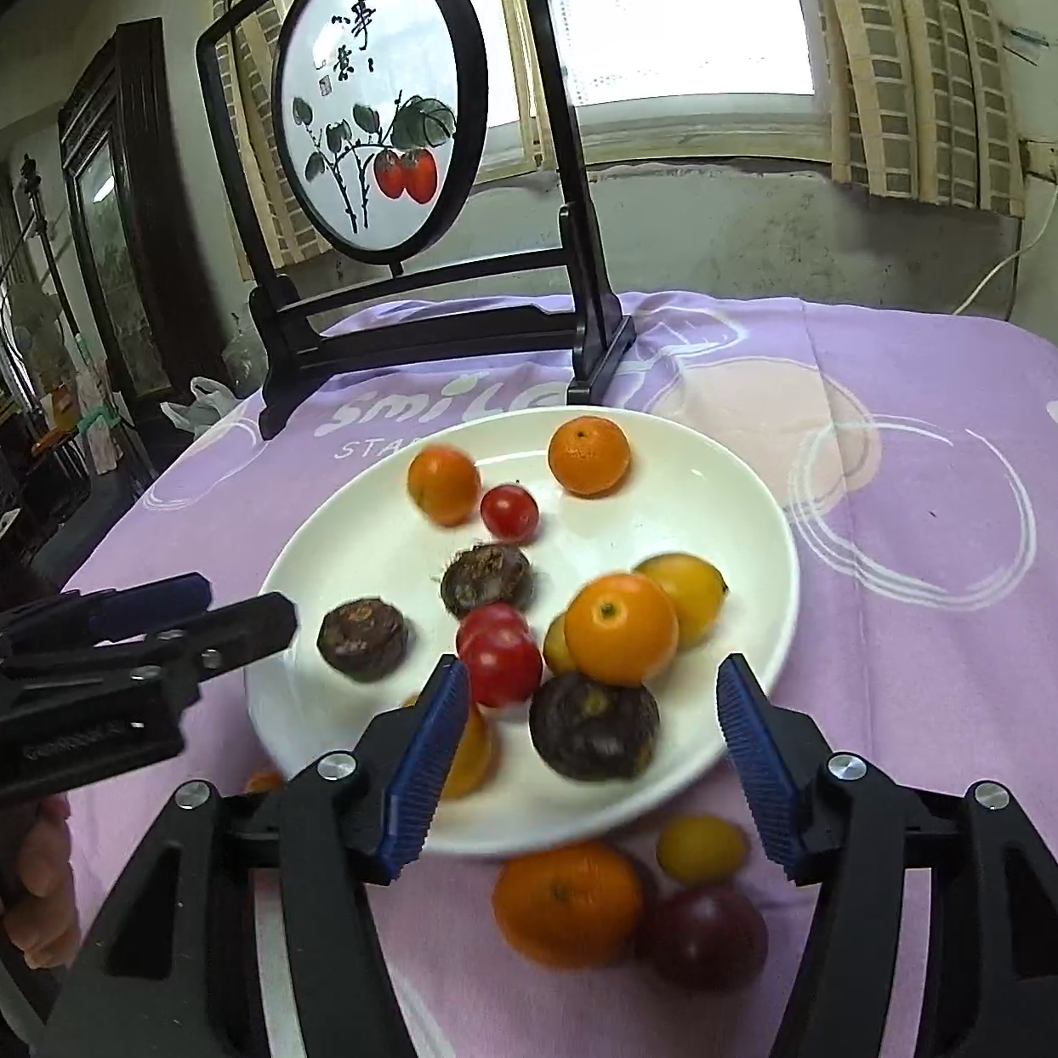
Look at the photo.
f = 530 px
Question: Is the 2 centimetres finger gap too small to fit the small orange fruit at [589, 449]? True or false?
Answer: True

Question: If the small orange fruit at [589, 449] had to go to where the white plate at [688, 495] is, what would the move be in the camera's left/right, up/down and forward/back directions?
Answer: Right by 5.1 centimetres, then down by 2.5 centimetres, then back by 1.0 centimetres

